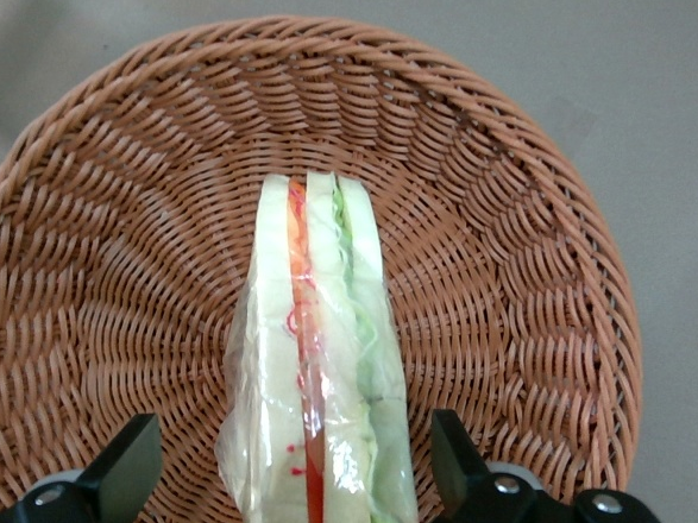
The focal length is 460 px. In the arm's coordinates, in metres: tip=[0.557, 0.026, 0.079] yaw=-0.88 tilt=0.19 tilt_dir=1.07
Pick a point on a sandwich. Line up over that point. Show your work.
Sandwich: pixel (318, 373)
Going straight down, the gripper lands at: (292, 396)
Error right in the picture ≈ 0.011 m
Error up in the picture ≈ 0.013 m
Picture right, in the arm's axes = (cos(yaw), sin(yaw)) = (cos(-0.88), sin(-0.88)) = (0.637, -0.771)
Picture up, in the arm's axes = (-sin(yaw), cos(yaw)) = (0.771, 0.637)
Move = error right · picture right + error up · picture up = 0.011 · (0.637, -0.771) + 0.013 · (0.771, 0.637) = (0.017, 0.000) m
Goal = tip + move = (0.557, 0.026) + (0.017, 0.000) = (0.574, 0.026) m
Length of the move = √(0.017² + 0.000²) = 0.017 m
Lined up before moving (within 0.02 m)? 0.017 < 0.02, so yes
